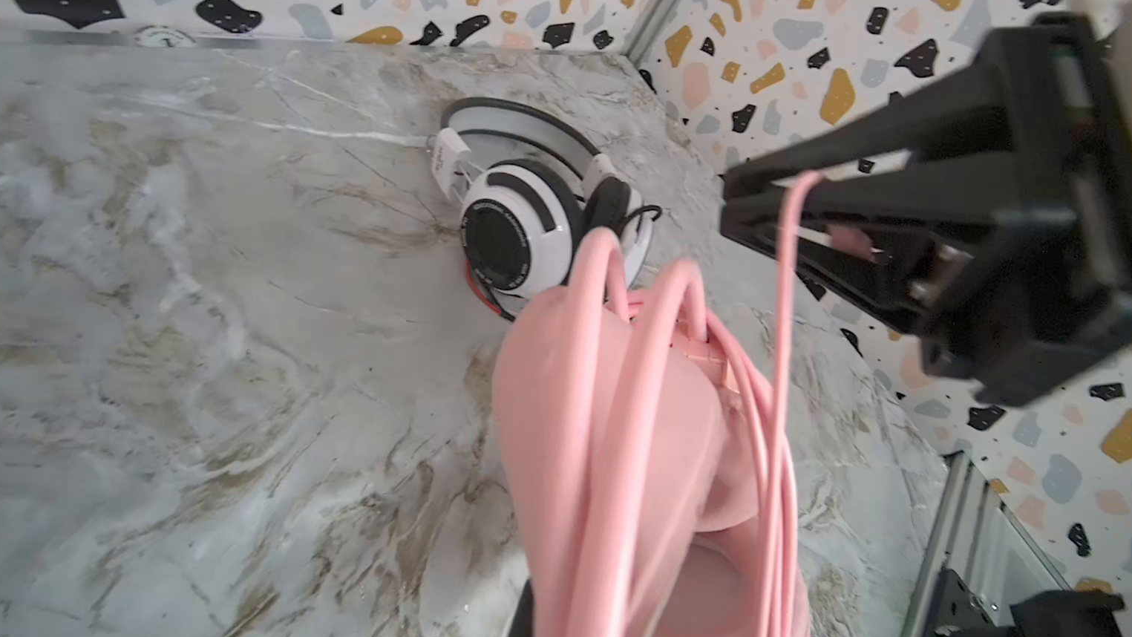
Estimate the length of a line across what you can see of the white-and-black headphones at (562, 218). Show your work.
True size ≈ 19.0 cm
Endpoints: (433, 172), (647, 249)
Size in pixels = √((647 − 433)² + (249 − 172)²) = 227 px
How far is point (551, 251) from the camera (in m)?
0.361
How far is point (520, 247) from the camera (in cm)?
35.7
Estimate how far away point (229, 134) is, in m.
0.366
